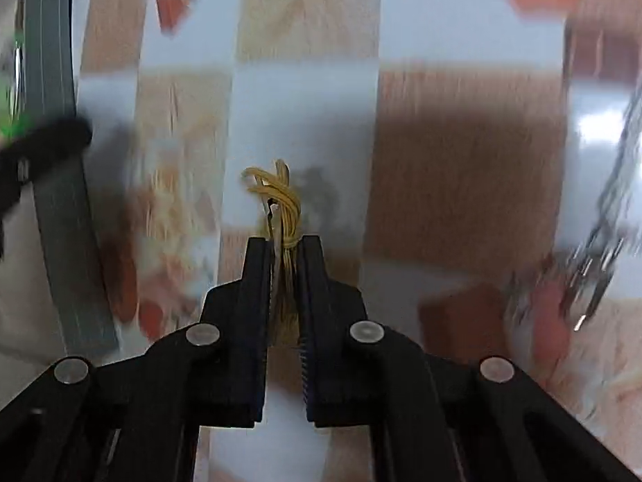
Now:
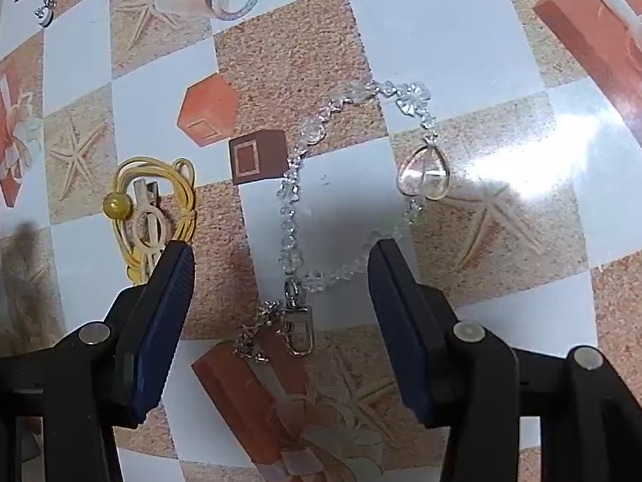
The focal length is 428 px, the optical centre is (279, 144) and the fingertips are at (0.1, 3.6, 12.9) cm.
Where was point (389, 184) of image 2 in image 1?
out of view
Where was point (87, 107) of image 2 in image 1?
out of view
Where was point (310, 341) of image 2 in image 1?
[591, 309]
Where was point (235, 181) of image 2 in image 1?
[565, 79]
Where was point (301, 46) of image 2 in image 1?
out of view
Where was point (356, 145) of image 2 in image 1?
out of view
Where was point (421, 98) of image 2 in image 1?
out of view
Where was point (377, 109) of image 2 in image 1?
out of view
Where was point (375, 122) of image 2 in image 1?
out of view
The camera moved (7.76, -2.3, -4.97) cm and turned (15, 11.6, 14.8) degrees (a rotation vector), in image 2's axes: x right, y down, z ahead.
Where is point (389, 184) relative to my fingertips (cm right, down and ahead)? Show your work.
Match in image 1: out of view, so can't triangulate
Depth ~ 15.1 cm
Right of the camera = (x - centre x) * depth / focal length = (389 - 279) * 15.1 / 428 = 3.9 cm
Down from the camera = (y - centre y) * depth / focal length = (184 - 144) * 15.1 / 428 = 1.4 cm
From the fingertips = (right, down, depth) - fingertips = (3.9, 1.4, 15.1) - (0.1, 3.6, 12.9) = (3.8, -2.2, 2.2) cm
Between the fingers? no
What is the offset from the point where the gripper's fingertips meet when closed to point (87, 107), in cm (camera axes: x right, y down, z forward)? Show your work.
Match in image 1: out of view, so can't triangulate
Depth ~ 21.8 cm
Right of the camera ~ -10.5 cm
Down from the camera ~ -2.0 cm
From the fingertips = (right, down, depth) - fingertips = (-10.5, -2.0, 21.8) - (0.1, 3.6, 12.9) = (-10.6, -5.6, 8.9) cm
Between the fingers? no
